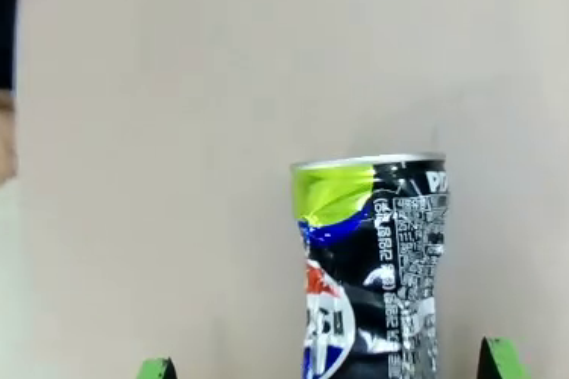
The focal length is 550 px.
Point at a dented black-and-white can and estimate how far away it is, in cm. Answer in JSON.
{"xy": [374, 322], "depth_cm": 14.9}
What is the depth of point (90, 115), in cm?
22.0
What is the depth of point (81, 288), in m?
0.224
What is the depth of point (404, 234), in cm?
14.4
